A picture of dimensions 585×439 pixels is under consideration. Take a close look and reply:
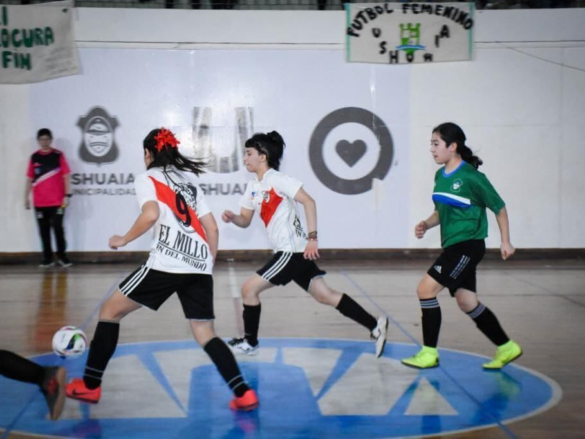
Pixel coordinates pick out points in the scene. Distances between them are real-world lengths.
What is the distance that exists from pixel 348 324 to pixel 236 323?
1156mm

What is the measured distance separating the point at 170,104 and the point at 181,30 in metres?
1.26

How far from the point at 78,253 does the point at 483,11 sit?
26.4 ft

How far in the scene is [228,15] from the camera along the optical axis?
13322 millimetres

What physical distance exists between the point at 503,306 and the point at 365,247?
4.65m

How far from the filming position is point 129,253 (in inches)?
532

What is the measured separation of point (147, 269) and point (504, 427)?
2.41 m

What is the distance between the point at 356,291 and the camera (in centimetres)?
1026

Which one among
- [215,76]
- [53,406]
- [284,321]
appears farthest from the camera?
[215,76]

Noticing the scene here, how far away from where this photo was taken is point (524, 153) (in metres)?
13.7

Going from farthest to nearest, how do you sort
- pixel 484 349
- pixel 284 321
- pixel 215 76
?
pixel 215 76, pixel 284 321, pixel 484 349

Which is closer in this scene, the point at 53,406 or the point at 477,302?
the point at 53,406

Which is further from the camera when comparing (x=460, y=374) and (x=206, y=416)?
(x=460, y=374)

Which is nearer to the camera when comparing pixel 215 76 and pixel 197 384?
pixel 197 384

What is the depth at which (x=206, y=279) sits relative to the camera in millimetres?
5063

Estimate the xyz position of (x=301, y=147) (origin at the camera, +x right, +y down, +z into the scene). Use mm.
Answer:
(154, -1231, 13501)

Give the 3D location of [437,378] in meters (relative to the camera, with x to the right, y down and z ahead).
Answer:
(1.09, 1.20, 5.92)

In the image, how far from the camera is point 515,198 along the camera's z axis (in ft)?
45.1

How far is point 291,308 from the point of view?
906 cm

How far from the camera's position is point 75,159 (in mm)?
13212

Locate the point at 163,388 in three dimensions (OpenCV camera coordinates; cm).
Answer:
(-93, 121, 563)

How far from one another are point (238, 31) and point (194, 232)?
8.95 meters

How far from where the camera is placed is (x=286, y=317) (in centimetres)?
849
